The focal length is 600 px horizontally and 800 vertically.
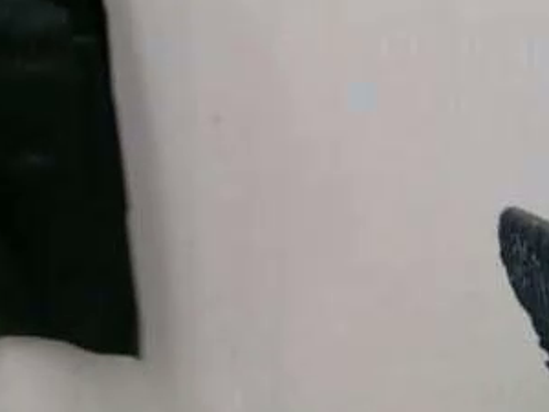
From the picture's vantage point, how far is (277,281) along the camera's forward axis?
0.531 metres

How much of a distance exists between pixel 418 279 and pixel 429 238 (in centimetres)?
2.9

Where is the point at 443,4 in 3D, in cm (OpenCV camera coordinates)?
(12.2, -11.1, 46.8)

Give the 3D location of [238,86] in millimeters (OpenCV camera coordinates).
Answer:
(-31, -72, 483)

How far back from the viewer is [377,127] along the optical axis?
49.3 cm

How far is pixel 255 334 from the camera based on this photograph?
54.6 centimetres

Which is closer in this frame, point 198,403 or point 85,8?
point 85,8

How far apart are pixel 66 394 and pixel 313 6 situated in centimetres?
36.0

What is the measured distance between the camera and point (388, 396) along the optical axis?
1.844 feet

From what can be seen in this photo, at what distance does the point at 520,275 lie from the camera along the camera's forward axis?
0.122 meters

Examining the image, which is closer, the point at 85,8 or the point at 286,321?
the point at 85,8

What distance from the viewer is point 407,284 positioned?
0.531 m

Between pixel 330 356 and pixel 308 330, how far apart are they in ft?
0.091

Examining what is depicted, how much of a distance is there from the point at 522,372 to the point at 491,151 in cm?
15.6

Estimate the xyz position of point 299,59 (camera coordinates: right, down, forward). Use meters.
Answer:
(0.017, -0.086, 0.477)

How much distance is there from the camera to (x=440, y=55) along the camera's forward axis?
1.570ft

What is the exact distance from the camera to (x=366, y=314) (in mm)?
539

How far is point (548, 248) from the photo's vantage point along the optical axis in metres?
0.113

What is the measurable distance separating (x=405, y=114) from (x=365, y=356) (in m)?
0.167

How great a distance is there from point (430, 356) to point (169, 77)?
29.1 cm
